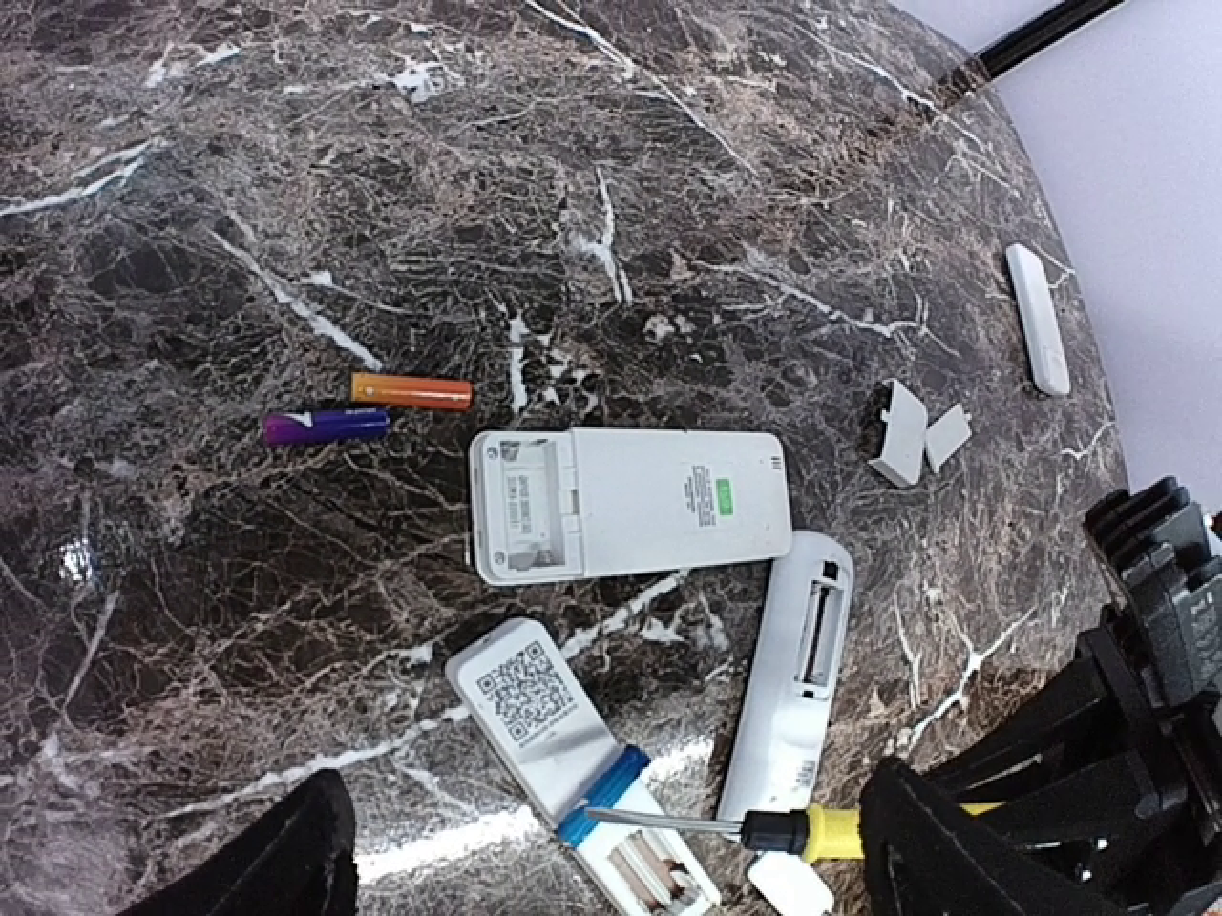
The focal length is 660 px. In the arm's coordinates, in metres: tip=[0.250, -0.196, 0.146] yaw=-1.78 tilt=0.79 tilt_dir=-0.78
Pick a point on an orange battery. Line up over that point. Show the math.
Orange battery: at (371, 390)
Going straight down, the gripper lands at: (417, 698)
Error right in the picture ≈ -0.021 m
Error up in the picture ≈ 0.104 m
Picture right, in the arm's axes = (cos(yaw), sin(yaw)) = (cos(-1.78), sin(-1.78)) = (-0.208, -0.978)
Picture up, in the arm's axes = (-sin(yaw), cos(yaw)) = (0.978, -0.208)
Move = error right · picture right + error up · picture up = -0.021 · (-0.208, -0.978) + 0.104 · (0.978, -0.208) = (0.106, -0.001) m
Goal = tip + move = (0.250, -0.196) + (0.106, -0.001) = (0.356, -0.197) m
Length of the move = √(0.106² + (-0.001)²) = 0.106 m
Lined up before moving (within 0.02 m)? 0.106 ≥ 0.02, so no
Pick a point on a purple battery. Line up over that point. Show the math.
Purple battery: at (316, 428)
Going straight down, the gripper lands at: (417, 698)
Error right in the picture ≈ -0.039 m
Error up in the picture ≈ 0.089 m
Picture right, in the arm's axes = (cos(yaw), sin(yaw)) = (cos(-1.78), sin(-1.78)) = (-0.208, -0.978)
Picture up, in the arm's axes = (-sin(yaw), cos(yaw)) = (0.978, -0.208)
Move = error right · picture right + error up · picture up = -0.039 · (-0.208, -0.978) + 0.089 · (0.978, -0.208) = (0.095, 0.020) m
Goal = tip + move = (0.250, -0.196) + (0.095, 0.020) = (0.345, -0.176) m
Length of the move = √(0.095² + 0.020²) = 0.097 m
Lined up before moving (within 0.02 m)? 0.097 ≥ 0.02, so no
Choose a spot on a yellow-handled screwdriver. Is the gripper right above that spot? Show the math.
Yellow-handled screwdriver: at (816, 831)
Going straight down, the gripper lands at: (417, 698)
Error right in the picture ≈ 0.091 m
Error up in the picture ≈ -0.037 m
Picture right, in the arm's axes = (cos(yaw), sin(yaw)) = (cos(-1.78), sin(-1.78)) = (-0.208, -0.978)
Picture up, in the arm's axes = (-sin(yaw), cos(yaw)) = (0.978, -0.208)
Move = error right · picture right + error up · picture up = 0.091 · (-0.208, -0.978) + (-0.037) · (0.978, -0.208) = (-0.055, -0.081) m
Goal = tip + move = (0.250, -0.196) + (-0.055, -0.081) = (0.195, -0.277) m
Length of the move = √((-0.055)² + (-0.081)²) = 0.098 m
Lined up (within 0.02 m)? 0.098 ≥ 0.02, so no
